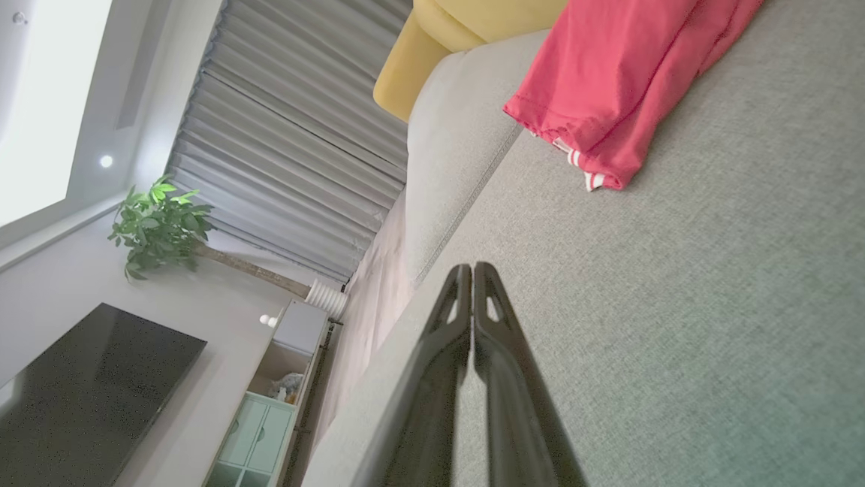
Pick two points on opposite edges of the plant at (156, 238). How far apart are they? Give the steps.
Real size ≈ 78.7 cm
Endpoints: (140, 280), (177, 189)
Apparent size = sqrt((177 - 140)^2 + (280 - 189)^2) = 98 px
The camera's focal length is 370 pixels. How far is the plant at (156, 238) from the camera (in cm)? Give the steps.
Distance = focal length * real size / apparent size = 370 * 78.7 / 98 = 297.1 cm
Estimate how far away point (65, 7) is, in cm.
188.3
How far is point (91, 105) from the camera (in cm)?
247.1
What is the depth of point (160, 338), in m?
2.398
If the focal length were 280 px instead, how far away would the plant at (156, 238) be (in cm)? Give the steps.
Distance = focal length * real size / apparent size = 280 * 78.7 / 98 = 224.9 cm
